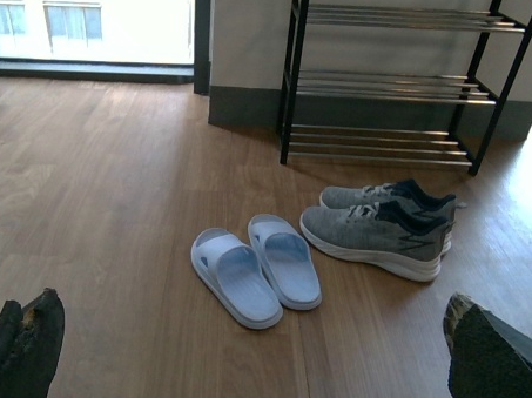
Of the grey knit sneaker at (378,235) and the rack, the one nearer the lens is the grey knit sneaker.
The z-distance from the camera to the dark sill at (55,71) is 1.77 m.
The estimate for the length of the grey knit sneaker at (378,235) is 0.25 m.
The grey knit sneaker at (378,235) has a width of 0.11 m.
